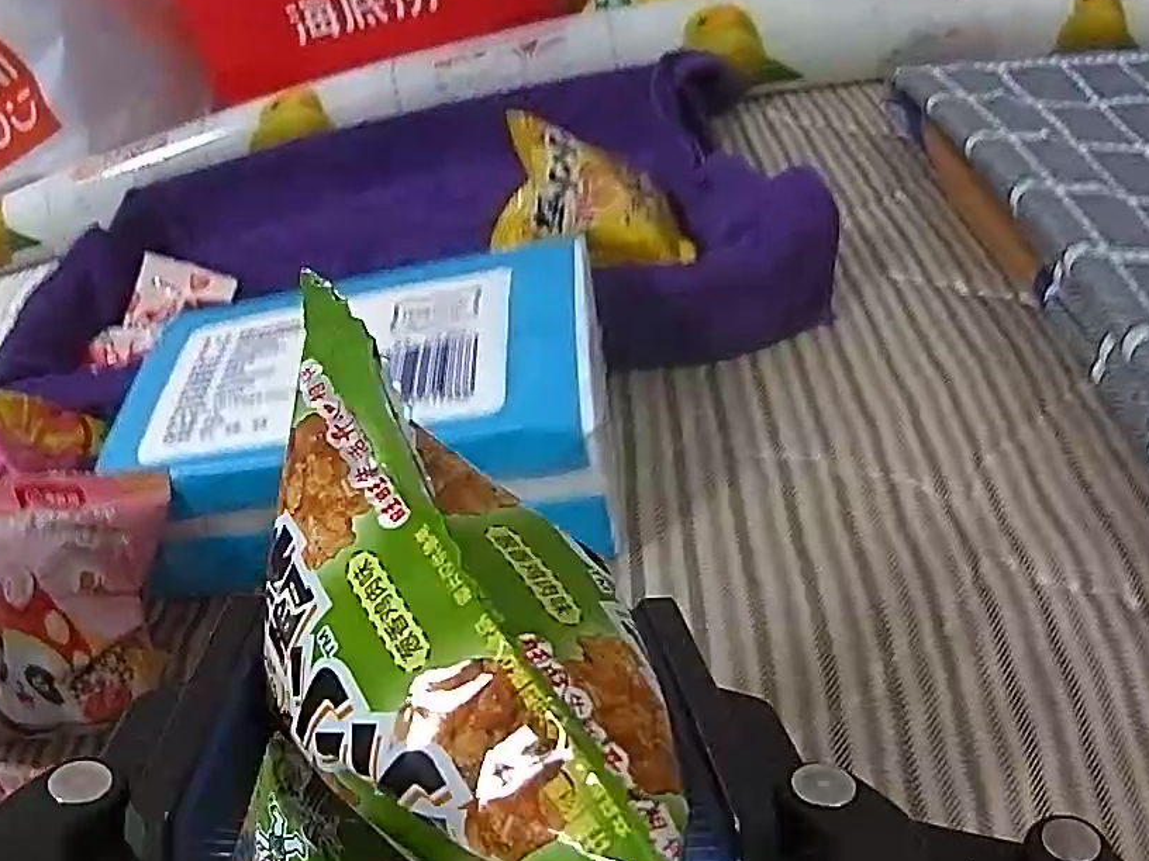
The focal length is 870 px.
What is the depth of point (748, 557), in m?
0.233
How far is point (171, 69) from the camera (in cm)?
54.1
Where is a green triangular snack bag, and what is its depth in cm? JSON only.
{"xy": [451, 636], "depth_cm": 7.9}
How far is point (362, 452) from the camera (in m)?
0.095
